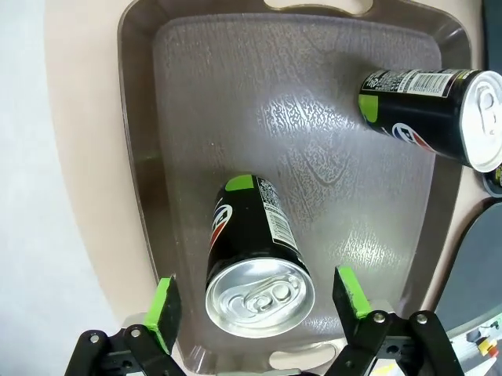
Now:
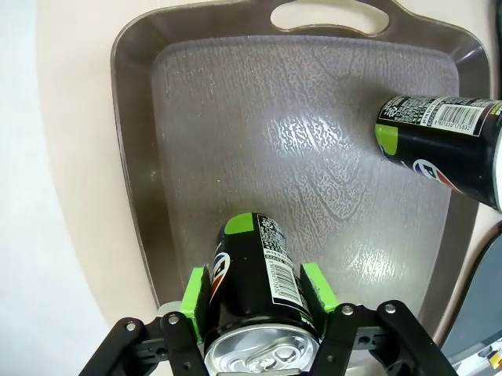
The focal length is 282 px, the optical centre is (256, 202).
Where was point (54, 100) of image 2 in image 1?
[61, 70]
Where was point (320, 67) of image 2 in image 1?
[308, 42]
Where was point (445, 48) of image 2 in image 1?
[428, 30]
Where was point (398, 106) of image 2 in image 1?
[379, 78]
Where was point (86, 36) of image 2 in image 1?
[94, 12]
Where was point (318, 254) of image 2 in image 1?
[305, 216]
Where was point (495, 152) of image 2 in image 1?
[460, 111]
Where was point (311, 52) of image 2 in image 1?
[300, 29]
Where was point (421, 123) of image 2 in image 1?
[398, 90]
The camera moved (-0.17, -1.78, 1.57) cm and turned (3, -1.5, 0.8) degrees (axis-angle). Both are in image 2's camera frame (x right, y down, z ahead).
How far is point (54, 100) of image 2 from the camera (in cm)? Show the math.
Match in image 1: (61, 70)
Lens distortion: too large to triangulate
Depth by eye ≈ 16.4 cm
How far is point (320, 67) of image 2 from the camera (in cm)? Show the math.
Match in image 1: (308, 42)
Lens distortion: too large to triangulate
Depth by eye ≈ 17.5 cm
